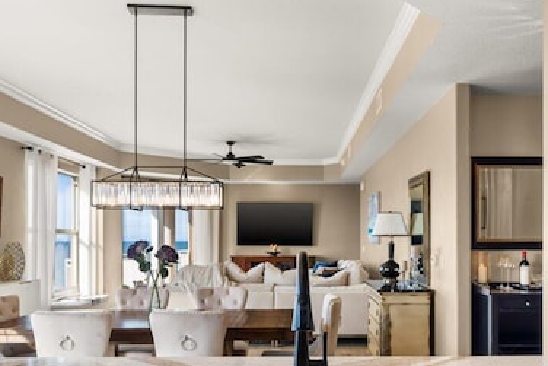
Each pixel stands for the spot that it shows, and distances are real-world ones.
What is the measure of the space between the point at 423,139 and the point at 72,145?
4.61 metres

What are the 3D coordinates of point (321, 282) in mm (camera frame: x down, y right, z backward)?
(1211, 581, -6440)

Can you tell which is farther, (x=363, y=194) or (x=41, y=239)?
(x=363, y=194)

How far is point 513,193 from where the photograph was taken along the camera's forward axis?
424 cm

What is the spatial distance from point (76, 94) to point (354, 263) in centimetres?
420

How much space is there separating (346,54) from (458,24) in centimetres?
157

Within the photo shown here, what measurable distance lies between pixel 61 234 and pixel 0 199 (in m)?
1.81

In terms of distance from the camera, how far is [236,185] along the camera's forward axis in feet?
37.2

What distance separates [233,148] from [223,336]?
6197 millimetres

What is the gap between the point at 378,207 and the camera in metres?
8.16

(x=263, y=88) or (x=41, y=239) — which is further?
(x=41, y=239)

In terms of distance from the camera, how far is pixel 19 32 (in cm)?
418

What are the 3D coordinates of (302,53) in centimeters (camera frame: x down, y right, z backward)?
(-104, 24, -447)

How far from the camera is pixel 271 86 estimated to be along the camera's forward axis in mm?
5492

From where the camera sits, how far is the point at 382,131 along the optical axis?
19.2 ft

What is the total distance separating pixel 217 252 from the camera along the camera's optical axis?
36.4ft

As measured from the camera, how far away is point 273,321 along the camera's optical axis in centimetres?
341

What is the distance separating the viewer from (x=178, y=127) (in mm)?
7572

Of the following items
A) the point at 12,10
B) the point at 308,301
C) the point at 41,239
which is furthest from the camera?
the point at 41,239

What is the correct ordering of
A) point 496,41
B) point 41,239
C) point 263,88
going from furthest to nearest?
1. point 41,239
2. point 263,88
3. point 496,41

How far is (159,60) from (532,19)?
9.82 feet

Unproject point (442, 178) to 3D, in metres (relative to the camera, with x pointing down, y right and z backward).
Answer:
(-0.03, 1.40, -4.41)

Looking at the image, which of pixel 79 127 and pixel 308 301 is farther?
pixel 79 127
